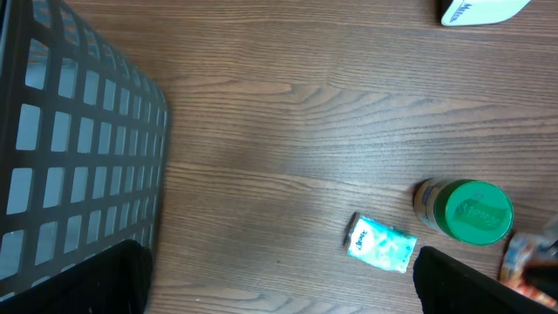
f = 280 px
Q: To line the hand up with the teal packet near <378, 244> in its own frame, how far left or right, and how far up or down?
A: Move the gripper 0.12 meters to the right and 0.17 meters down.
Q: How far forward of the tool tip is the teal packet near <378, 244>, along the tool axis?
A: Approx. 0.19 meters.
